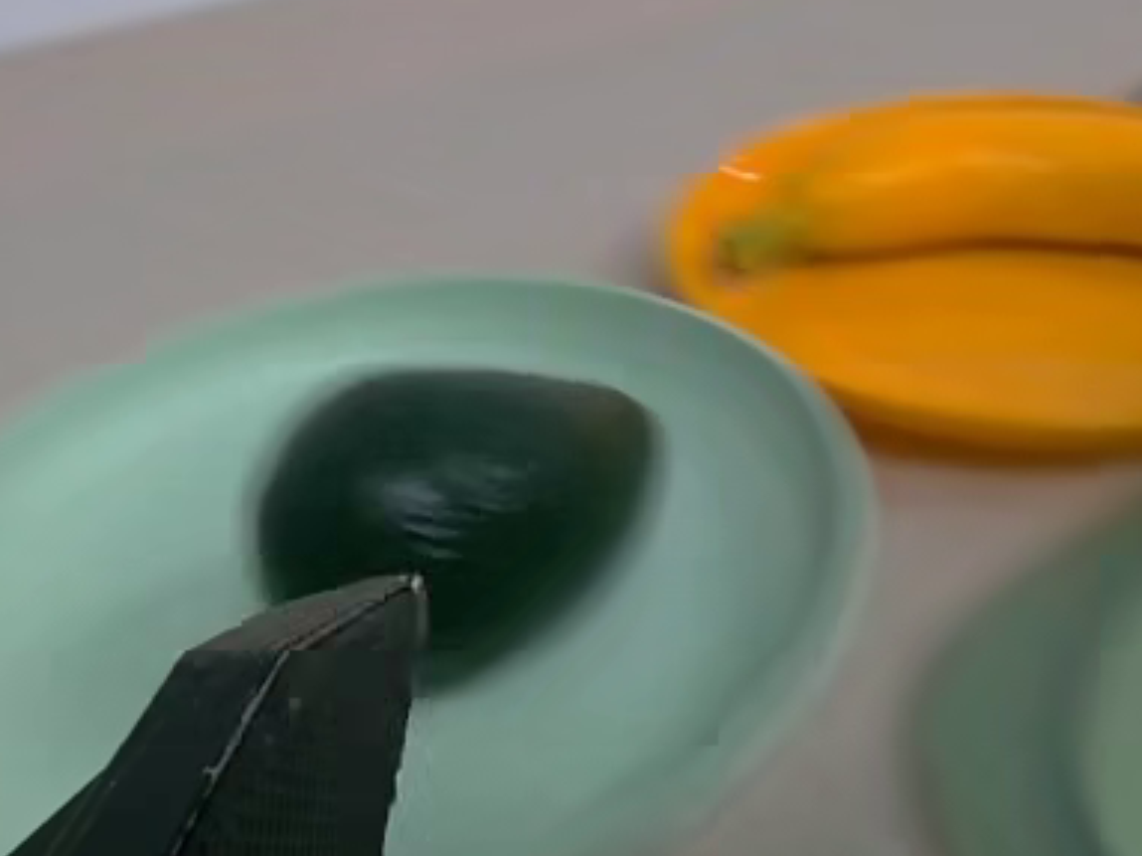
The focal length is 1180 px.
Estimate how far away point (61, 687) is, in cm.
21.9
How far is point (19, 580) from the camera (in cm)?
24.2
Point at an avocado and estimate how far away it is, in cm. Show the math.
Pixel: (496, 484)
Edges: (304, 418), (594, 577)
Size in the image = √((594 − 304)² + (577 − 418)²) = 331 px
True size ≈ 5.9 cm
Distance = focal length × true size / size in the image = 1180 × 5.9 / 331 = 21.0 cm
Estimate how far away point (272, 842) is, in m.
0.071
